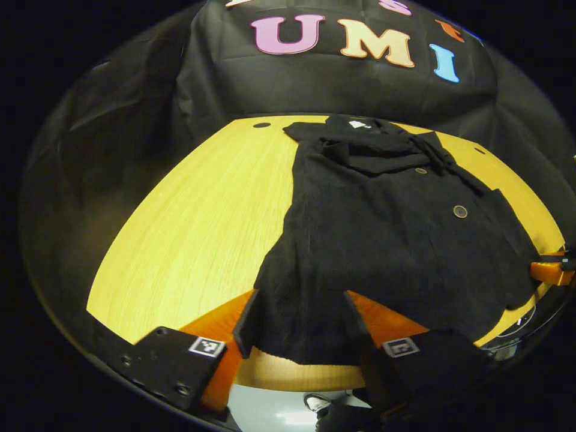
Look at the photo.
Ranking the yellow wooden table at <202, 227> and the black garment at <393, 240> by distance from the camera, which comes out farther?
the yellow wooden table

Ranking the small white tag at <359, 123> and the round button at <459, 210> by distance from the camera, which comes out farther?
the small white tag

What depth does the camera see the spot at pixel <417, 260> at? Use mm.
140 mm

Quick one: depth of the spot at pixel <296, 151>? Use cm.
31.4 cm

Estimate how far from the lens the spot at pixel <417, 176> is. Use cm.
23.7 cm

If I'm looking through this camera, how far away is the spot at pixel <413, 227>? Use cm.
16.5 cm

